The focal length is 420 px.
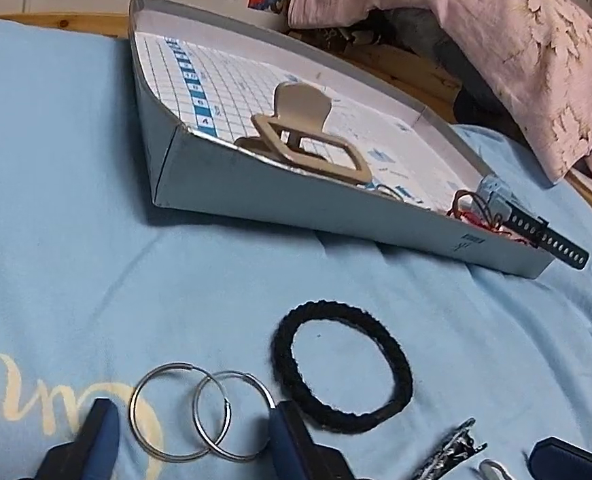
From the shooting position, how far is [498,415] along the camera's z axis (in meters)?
0.154

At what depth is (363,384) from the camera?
141 mm

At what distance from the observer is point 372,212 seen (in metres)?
0.198

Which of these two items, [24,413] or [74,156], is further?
[74,156]

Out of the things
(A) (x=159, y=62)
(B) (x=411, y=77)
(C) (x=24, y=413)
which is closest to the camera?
(C) (x=24, y=413)

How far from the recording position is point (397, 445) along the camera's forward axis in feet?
0.404

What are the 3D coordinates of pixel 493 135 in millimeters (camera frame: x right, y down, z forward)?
(298, -161, 563)

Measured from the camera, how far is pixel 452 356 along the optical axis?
0.178 m

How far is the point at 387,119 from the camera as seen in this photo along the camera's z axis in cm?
44.6

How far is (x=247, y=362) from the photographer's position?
0.129 meters

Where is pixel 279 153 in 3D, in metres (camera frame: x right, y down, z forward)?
(-0.006, -0.035, 0.170)

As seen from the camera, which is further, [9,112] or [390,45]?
[390,45]

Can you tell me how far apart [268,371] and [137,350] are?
4.2 cm

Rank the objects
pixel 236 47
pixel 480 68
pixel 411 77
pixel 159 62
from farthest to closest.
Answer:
pixel 411 77
pixel 480 68
pixel 236 47
pixel 159 62

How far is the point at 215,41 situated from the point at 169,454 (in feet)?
1.149

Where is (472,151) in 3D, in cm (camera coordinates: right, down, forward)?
(20.0, -10.2, 43.2)

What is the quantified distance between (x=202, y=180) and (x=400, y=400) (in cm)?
10.9

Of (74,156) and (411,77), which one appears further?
(411,77)

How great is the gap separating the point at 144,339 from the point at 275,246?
8.0 cm

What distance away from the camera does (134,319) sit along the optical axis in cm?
12.3

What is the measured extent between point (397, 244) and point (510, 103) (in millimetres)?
469

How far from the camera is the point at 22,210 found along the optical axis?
0.413 ft

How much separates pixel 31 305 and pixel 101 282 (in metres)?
0.027
